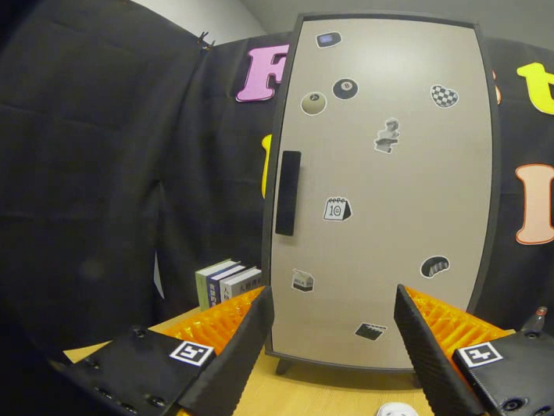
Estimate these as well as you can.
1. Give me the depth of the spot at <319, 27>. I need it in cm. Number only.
39
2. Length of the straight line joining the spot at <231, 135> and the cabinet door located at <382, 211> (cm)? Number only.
76
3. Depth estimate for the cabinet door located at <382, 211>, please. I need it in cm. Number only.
36
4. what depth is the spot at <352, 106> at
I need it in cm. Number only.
36
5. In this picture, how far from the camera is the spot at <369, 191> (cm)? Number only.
37
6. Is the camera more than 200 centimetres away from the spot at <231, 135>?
no
